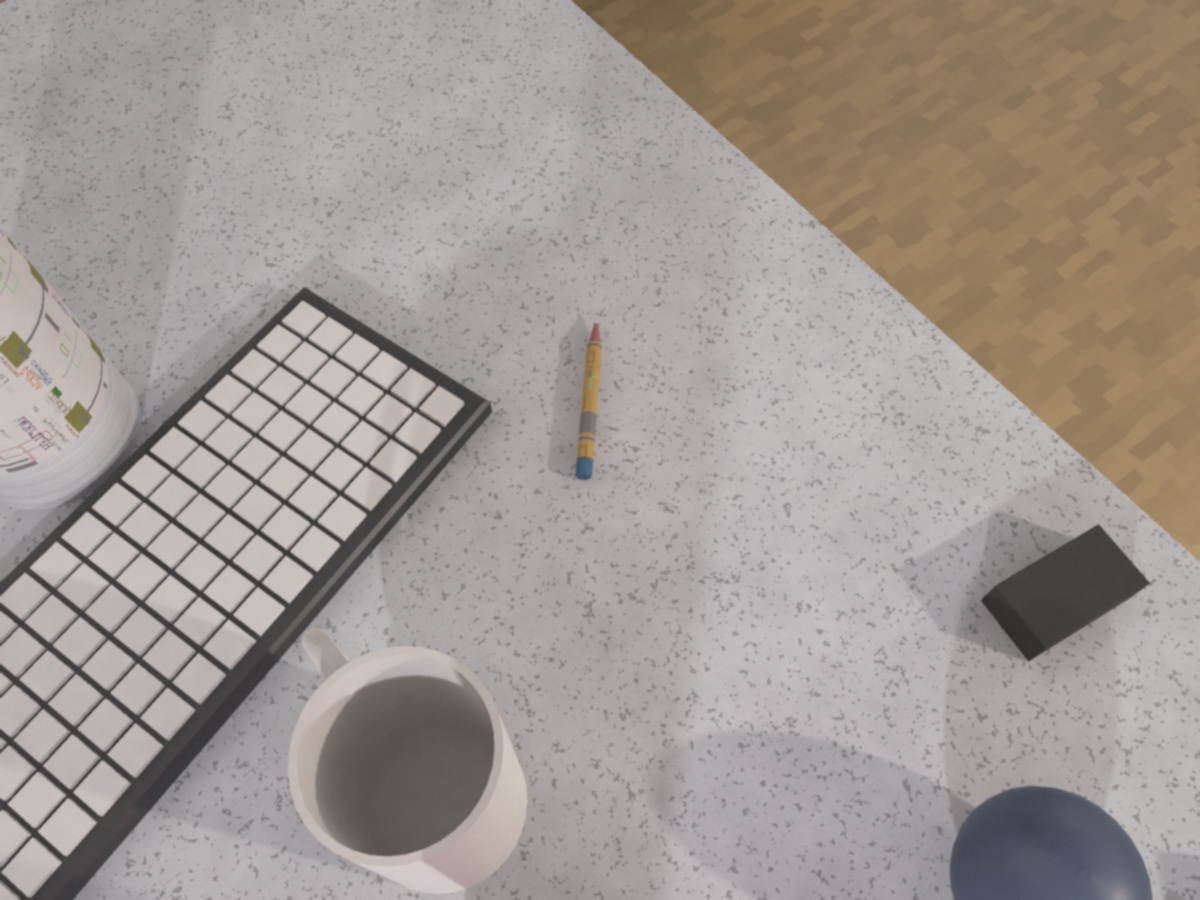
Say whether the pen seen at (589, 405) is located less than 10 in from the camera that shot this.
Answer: no
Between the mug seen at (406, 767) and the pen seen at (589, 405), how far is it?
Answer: 7.8 in
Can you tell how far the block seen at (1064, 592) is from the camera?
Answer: 18.0 in
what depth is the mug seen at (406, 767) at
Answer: 17.3 in
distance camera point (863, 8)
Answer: 68.2 in
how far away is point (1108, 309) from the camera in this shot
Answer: 56.4 in
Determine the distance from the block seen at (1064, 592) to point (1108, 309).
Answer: 44.6 in
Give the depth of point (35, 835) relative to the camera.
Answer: 16.5 in
